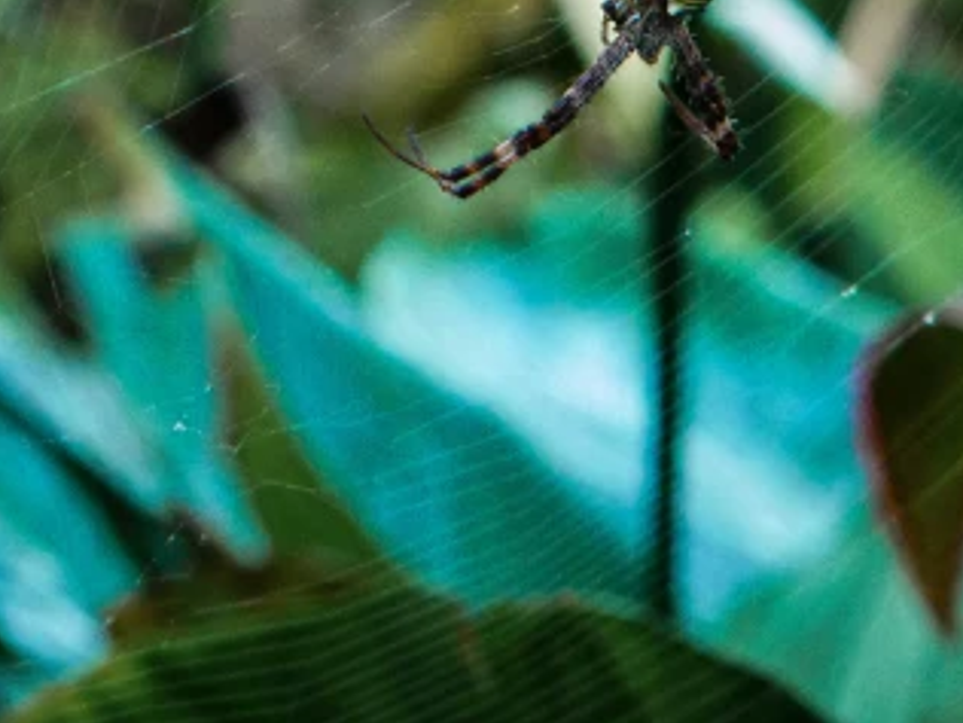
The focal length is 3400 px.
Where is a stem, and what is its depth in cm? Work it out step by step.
Position in the image: (668, 352)
Edge pixels: (662, 620), (668, 108)
Size in the image = sqrt((668 - 662)^2 + (620 - 108)^2) = 512 px
Real size: about 7.2 cm
Depth = focal length * real size / size in the image = 3400 * 7.2 / 512 = 47.8 cm
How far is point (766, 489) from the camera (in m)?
0.532
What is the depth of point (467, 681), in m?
0.453
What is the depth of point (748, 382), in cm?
54.5
